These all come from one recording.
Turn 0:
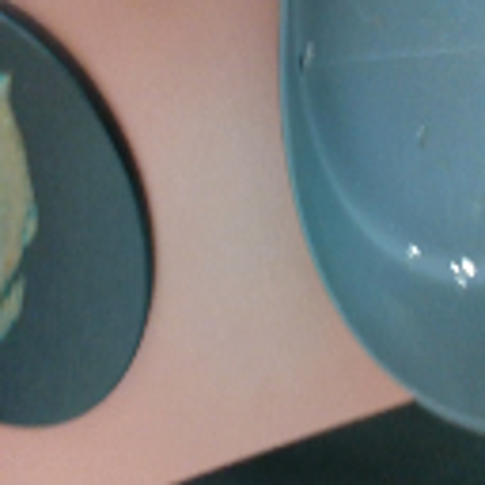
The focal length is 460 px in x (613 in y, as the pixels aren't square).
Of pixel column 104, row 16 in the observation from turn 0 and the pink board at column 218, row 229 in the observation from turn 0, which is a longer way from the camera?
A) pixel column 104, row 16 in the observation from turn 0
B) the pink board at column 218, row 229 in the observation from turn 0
B

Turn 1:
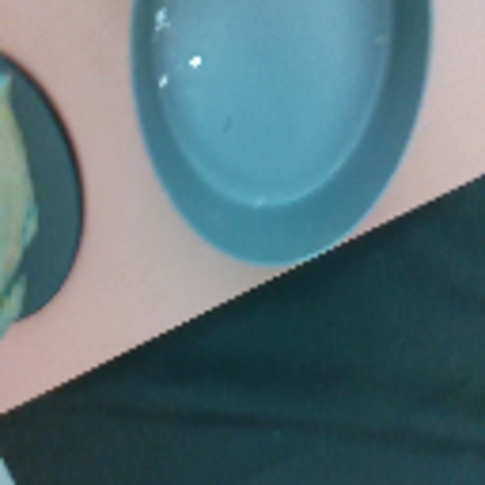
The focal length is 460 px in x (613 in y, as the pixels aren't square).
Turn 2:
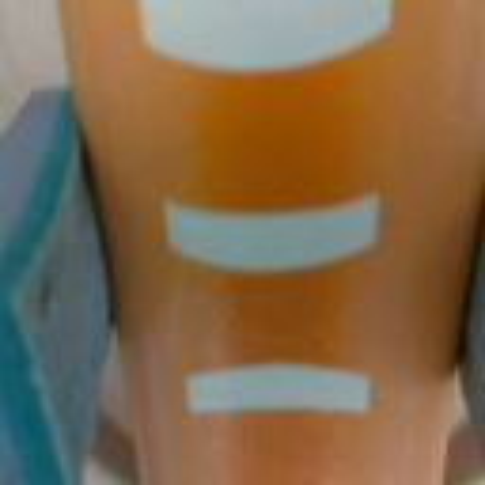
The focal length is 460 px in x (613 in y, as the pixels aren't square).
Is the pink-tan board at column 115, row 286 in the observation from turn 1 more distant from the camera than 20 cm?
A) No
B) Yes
B

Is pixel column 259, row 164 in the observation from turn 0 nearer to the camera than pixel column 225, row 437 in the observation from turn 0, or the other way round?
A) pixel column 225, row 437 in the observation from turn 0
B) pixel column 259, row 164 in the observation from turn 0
B

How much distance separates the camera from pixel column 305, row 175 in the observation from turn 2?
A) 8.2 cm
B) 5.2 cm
B

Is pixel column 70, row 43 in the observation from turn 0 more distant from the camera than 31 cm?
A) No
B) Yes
A

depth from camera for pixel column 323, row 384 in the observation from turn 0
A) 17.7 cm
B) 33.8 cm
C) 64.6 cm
A

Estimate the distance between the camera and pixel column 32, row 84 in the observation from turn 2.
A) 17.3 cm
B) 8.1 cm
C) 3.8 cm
B

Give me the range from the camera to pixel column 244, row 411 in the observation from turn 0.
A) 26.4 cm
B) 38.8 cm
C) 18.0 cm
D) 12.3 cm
C

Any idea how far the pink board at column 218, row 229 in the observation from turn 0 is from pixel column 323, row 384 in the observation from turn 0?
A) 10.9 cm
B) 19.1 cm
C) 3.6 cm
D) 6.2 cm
D

